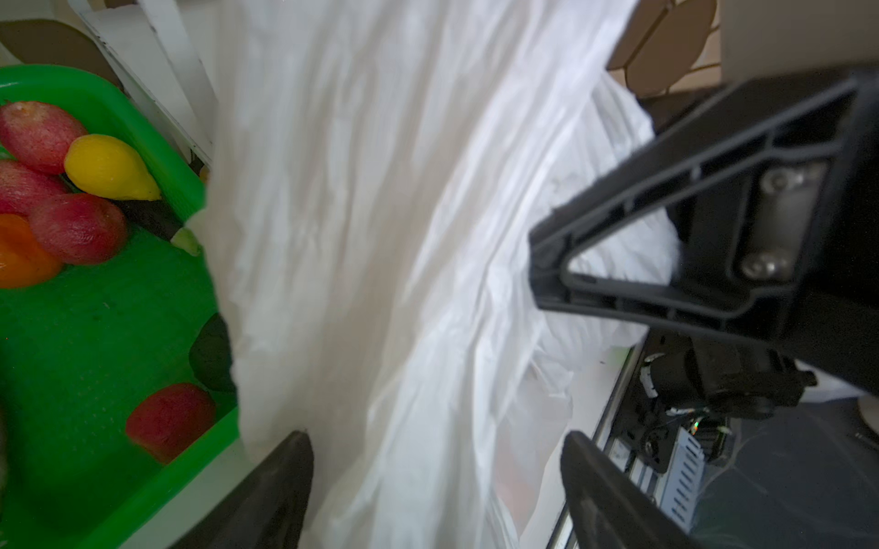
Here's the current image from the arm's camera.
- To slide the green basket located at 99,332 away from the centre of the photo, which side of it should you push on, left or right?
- right
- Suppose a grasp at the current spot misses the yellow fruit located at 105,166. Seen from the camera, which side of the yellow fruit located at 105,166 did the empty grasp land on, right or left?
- right
